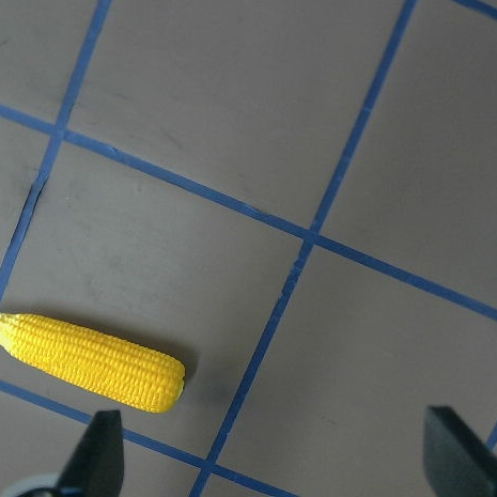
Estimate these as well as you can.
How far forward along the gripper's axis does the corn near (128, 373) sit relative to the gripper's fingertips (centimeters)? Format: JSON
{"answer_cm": 24.3}
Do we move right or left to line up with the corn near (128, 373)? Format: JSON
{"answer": "left"}
